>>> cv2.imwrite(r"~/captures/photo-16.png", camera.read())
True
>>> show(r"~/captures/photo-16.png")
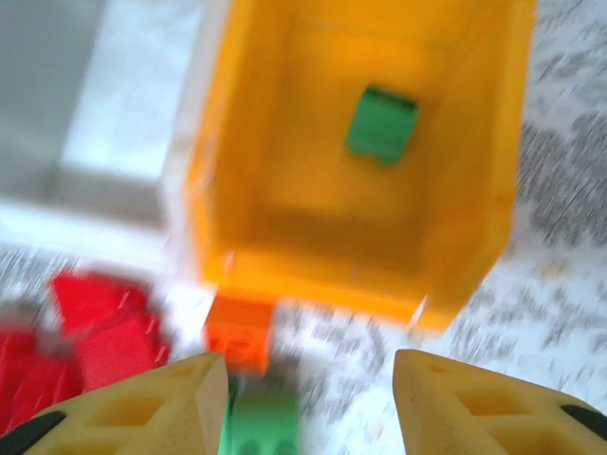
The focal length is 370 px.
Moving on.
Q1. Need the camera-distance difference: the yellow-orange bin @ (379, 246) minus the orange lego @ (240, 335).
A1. 0.030 metres

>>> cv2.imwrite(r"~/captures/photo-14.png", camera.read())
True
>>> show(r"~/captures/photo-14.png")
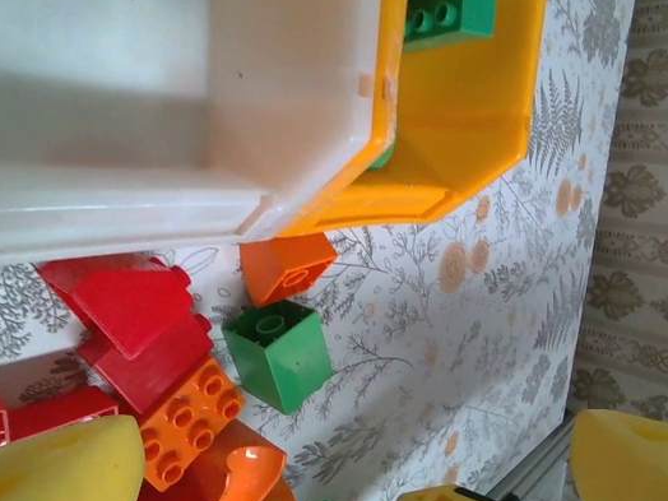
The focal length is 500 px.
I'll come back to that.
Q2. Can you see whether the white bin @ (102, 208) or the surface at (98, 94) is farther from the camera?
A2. The surface at (98, 94)

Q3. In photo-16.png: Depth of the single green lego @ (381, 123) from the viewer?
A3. 0.184 metres

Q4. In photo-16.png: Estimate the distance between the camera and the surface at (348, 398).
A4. 0.201 metres

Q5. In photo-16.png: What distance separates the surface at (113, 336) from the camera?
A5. 0.191 metres

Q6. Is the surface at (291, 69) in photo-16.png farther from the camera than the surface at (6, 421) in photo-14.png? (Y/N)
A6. Y

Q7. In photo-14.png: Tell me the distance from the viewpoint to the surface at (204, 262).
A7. 0.214 metres

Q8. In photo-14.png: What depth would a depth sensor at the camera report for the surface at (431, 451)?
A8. 0.397 metres

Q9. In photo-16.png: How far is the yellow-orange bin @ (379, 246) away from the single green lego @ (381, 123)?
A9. 0.068 metres

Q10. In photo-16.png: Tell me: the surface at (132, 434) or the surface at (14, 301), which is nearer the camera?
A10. The surface at (132, 434)

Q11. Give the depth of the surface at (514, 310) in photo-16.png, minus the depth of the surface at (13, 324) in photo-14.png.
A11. 0.040 metres

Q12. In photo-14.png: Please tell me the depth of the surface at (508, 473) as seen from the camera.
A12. 0.542 metres

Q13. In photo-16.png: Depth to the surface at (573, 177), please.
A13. 0.214 metres

